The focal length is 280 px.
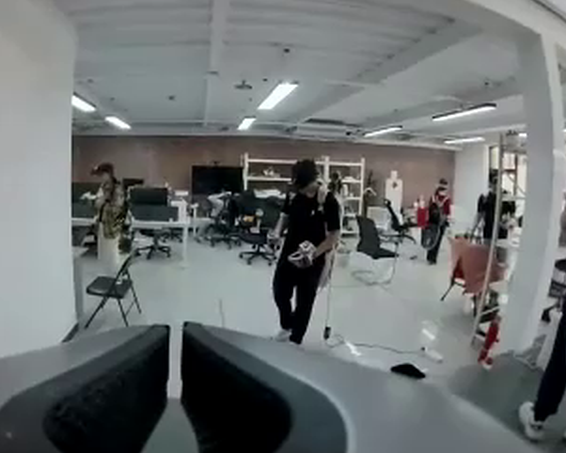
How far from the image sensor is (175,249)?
5.239m

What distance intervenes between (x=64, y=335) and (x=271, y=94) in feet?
10.893

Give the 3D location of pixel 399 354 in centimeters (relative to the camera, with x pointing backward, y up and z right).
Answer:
(-266.9, -116.6, 111.3)

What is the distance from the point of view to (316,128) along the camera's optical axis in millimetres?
5368

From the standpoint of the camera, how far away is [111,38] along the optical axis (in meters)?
1.975

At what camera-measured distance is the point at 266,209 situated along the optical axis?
5166 millimetres

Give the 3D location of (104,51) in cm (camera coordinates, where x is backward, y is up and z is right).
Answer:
(-219.7, 185.0, -176.1)

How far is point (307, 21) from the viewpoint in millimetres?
2185

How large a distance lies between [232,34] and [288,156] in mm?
3282

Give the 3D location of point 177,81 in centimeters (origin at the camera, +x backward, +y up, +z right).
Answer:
(-334.1, 197.4, -133.2)

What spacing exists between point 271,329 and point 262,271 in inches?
67.22

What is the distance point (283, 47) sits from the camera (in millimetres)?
2680

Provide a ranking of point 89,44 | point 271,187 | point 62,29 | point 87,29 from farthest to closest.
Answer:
1. point 271,187
2. point 89,44
3. point 87,29
4. point 62,29

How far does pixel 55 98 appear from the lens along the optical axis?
4.893 feet

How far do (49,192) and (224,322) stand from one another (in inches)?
84.60

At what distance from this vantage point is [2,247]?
108.2 centimetres

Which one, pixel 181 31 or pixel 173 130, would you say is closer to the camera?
pixel 181 31

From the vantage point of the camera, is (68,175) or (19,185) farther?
(68,175)

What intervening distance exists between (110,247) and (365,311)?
3.210 meters

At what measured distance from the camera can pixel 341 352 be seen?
2.667 meters

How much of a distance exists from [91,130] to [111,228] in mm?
2734

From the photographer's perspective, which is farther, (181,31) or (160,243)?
(160,243)

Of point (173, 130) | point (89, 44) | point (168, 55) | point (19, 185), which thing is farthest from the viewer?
point (173, 130)
